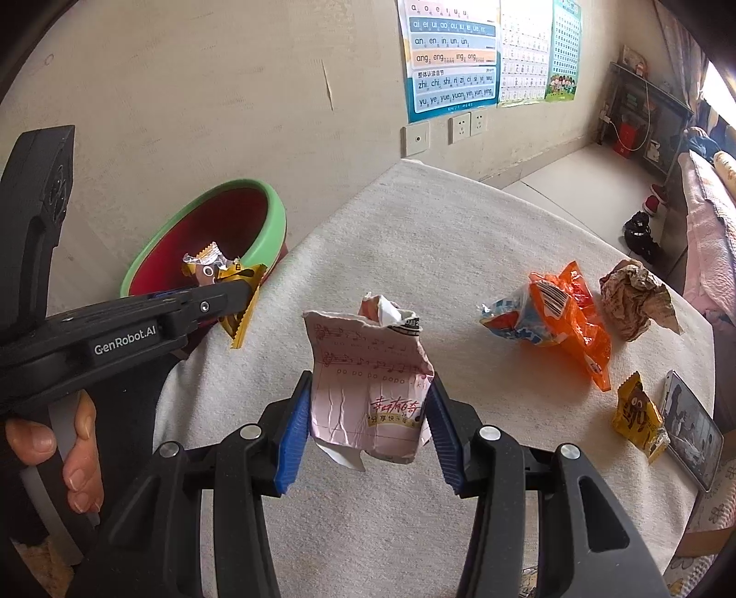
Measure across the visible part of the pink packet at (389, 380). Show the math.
Actual size ~ 4.7 cm
Endpoints: (312, 385), (432, 378)
Apparent size = sqrt((432 - 312)**2 + (385 - 378)**2) = 120 px
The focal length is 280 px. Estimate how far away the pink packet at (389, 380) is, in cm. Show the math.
Depth = focal length * actual size / apparent size = 280 * 4.7 / 120 = 11.0 cm
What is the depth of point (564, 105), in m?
0.840
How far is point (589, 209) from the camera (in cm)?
91.3
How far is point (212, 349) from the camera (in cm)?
22.0
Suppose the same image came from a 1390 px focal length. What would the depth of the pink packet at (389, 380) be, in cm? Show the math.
Depth = focal length * actual size / apparent size = 1390 * 4.7 / 120 = 54.4 cm
